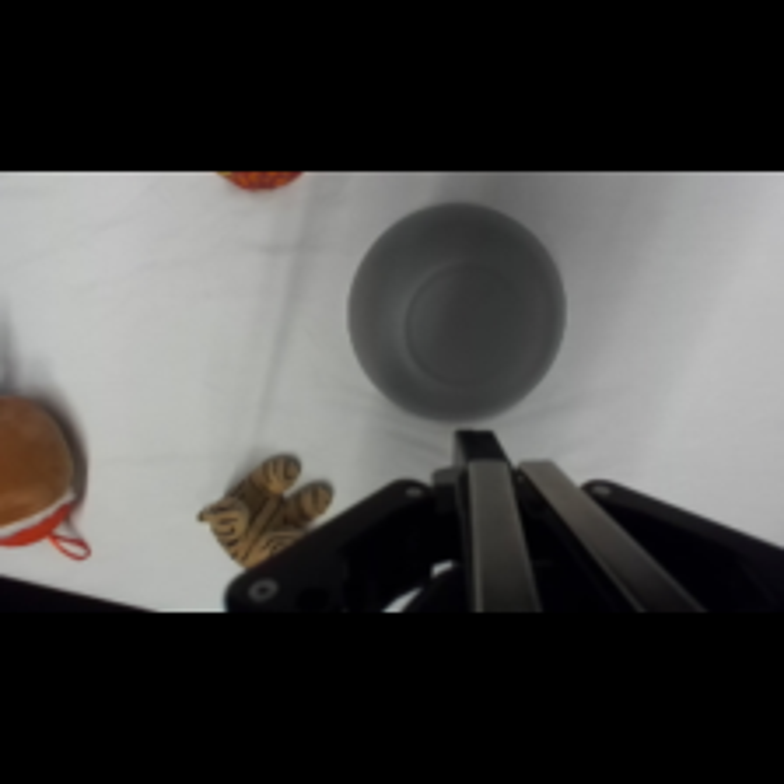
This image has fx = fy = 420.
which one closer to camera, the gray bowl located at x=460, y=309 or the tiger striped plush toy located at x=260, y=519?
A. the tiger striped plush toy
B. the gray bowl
B

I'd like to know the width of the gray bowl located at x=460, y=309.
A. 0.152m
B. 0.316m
A

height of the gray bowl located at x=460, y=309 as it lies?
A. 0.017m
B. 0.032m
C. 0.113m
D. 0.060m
D

